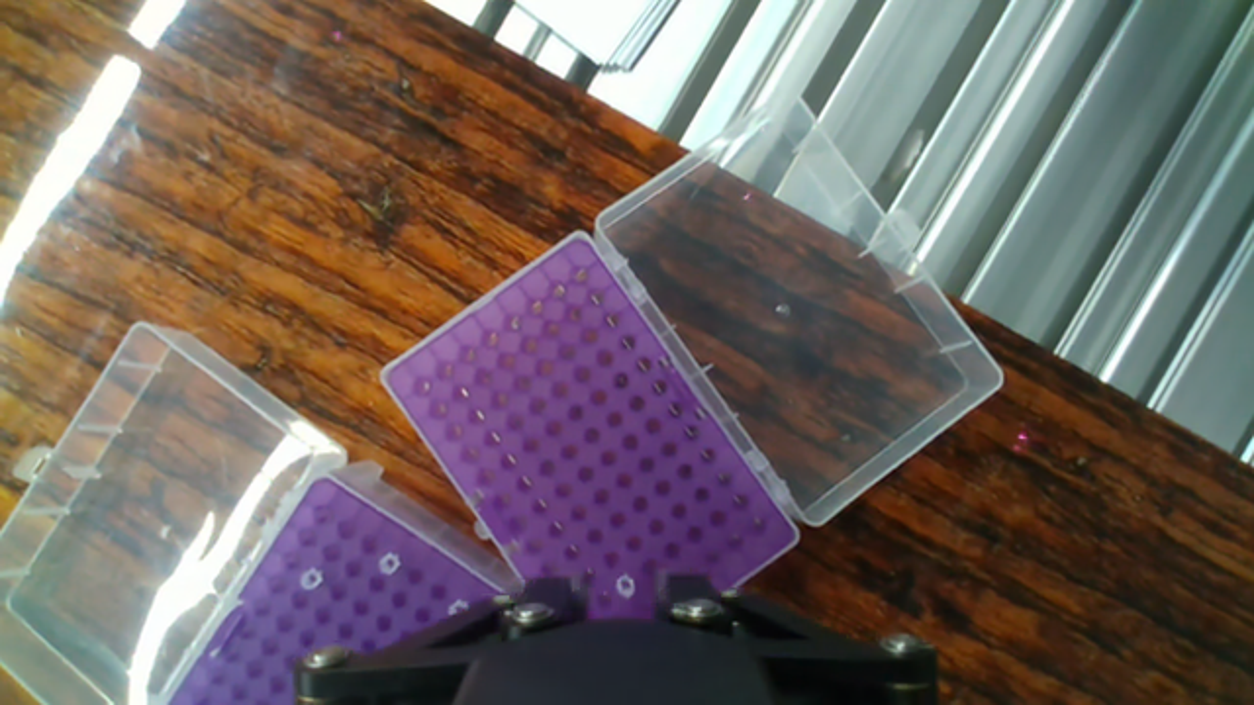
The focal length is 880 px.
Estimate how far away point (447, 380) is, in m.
0.285
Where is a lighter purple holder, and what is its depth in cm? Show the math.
Position in the image: (602, 476)
Edge pixels: (486, 530), (688, 385)
Span in pixels = √((688 - 486)² + (530 - 385)²) = 249 px
True span ≈ 8.0 cm
Distance = focal length · true span / span in pixels = 880 · 8.0 / 249 = 28.3 cm
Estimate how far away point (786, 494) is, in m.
0.282
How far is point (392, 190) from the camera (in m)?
0.331
